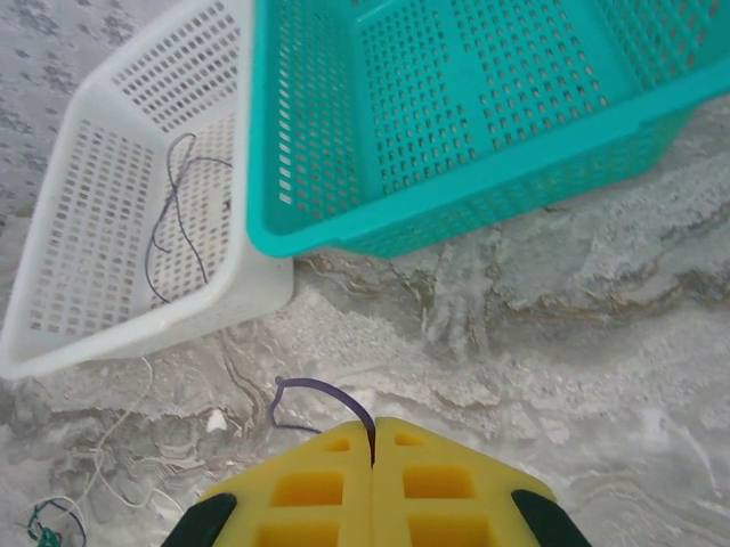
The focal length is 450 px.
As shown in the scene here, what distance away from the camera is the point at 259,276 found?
292mm

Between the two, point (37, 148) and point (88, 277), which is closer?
point (88, 277)

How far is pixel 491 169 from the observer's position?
0.643 feet

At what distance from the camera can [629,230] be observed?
258 mm

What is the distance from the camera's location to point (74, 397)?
465mm

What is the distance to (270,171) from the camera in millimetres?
281

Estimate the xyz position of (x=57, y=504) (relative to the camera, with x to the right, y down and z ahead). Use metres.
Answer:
(-0.292, 0.218, 0.416)

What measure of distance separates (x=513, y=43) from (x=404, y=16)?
5.03 inches

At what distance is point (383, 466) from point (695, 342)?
8.80 inches

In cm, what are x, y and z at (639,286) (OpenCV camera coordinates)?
(15.1, 0.7, 24.5)

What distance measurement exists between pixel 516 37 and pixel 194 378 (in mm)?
390

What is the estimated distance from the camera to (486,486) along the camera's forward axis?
6.5 centimetres

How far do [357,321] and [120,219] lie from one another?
1.018 ft

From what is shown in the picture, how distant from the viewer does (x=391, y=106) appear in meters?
0.386

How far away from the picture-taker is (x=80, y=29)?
0.500 m

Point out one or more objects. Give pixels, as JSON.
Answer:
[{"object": "dark cable", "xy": [325, 390]}, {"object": "teal basket", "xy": [479, 205]}]

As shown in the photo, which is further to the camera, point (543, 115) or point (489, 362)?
point (543, 115)
